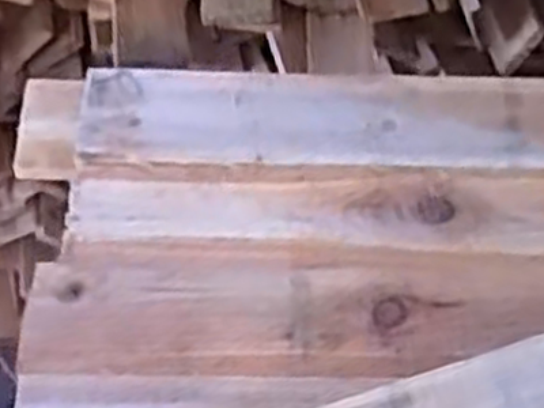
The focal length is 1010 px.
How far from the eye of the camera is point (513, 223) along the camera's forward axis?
0.64 meters

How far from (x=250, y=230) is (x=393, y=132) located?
11.7 centimetres

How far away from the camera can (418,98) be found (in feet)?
2.25

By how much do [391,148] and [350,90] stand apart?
2.06 inches

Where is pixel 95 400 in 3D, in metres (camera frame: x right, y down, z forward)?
(-0.103, 0.115, 0.605)

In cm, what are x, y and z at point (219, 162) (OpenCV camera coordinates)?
(-3.4, -2.7, 67.2)

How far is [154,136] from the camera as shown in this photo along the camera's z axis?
68.4cm

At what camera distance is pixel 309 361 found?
611 mm

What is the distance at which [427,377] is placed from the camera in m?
0.56

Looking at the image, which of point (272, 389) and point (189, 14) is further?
point (189, 14)

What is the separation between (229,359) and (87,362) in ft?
0.28

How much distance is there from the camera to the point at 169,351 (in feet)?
2.03

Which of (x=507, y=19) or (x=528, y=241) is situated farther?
(x=507, y=19)

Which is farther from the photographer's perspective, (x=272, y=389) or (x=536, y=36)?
(x=536, y=36)

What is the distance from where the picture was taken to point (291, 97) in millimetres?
685

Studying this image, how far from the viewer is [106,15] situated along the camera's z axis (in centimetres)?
106.5

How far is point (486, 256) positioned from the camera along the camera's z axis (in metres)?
0.63

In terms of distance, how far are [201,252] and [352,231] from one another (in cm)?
9.7

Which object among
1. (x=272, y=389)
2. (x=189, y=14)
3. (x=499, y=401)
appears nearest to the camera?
(x=499, y=401)

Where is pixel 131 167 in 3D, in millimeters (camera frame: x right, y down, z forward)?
(-92, -24, 674)

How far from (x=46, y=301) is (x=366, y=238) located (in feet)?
0.66

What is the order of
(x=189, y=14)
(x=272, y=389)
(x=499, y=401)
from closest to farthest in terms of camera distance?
(x=499, y=401) → (x=272, y=389) → (x=189, y=14)

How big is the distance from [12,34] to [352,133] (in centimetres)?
57.9
